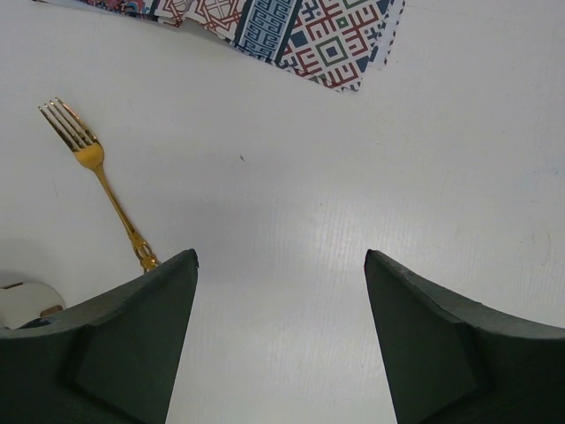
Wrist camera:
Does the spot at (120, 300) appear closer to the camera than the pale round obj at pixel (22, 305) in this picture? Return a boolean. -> True
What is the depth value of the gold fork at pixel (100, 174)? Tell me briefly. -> The depth is 33.4 centimeters.
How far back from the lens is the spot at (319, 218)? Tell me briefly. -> Close to 34.1 centimeters.
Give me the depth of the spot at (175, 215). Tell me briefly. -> Its depth is about 33.8 centimeters.
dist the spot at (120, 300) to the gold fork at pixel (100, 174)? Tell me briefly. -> 28.7 centimeters
